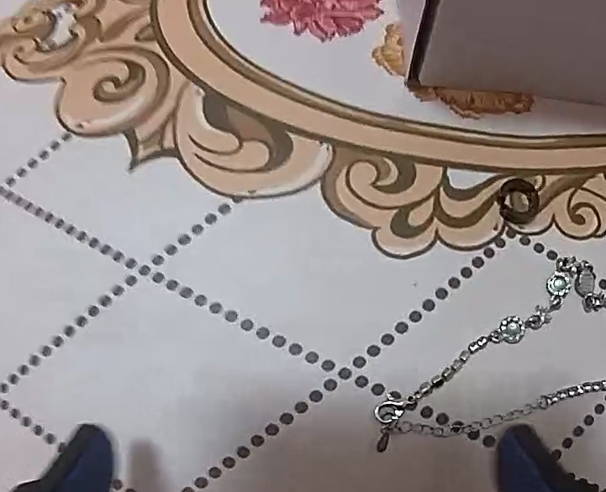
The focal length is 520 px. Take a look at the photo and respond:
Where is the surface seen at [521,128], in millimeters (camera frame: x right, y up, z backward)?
(70, 39, -153)

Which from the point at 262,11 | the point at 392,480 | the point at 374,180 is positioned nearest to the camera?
the point at 392,480

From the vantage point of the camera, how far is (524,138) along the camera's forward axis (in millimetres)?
152

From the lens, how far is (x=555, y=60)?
0.137 metres

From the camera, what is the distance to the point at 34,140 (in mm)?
157

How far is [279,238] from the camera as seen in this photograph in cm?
14.4

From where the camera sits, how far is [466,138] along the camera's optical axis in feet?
0.499

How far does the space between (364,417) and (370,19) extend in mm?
130

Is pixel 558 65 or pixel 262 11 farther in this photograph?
pixel 262 11

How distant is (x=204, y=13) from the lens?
0.170m

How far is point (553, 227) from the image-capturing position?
143mm

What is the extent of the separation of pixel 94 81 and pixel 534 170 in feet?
0.488

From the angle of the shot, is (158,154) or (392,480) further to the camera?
(158,154)

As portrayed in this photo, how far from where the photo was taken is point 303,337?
13.6 cm

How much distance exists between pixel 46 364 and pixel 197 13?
129 millimetres

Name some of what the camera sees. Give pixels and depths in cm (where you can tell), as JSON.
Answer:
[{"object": "thin silver bracelet", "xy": [535, 364]}, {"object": "dark ring", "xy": [518, 199]}, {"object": "round table", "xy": [149, 303], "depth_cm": 14.0}]

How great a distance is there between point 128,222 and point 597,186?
5.78 inches

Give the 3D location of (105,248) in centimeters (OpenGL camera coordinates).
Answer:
(-5.8, 0.0, -14.5)
